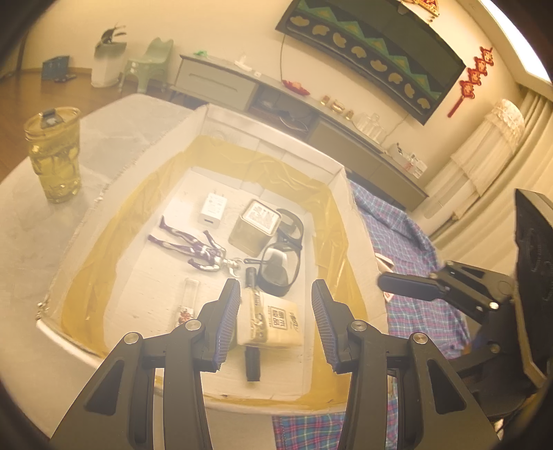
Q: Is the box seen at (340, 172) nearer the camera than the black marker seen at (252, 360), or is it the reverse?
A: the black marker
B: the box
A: A
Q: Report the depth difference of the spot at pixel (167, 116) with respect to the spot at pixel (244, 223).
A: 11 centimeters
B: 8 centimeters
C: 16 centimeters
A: C
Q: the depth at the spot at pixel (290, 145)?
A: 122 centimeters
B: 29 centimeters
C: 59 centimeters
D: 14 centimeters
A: B
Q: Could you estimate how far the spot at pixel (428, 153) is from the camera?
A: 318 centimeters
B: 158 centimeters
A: B
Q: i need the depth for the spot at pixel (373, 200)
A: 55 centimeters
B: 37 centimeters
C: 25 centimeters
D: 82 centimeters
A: A
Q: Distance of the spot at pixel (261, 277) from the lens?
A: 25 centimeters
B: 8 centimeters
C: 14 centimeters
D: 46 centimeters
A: A
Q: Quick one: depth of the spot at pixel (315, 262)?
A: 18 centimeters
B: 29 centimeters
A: B
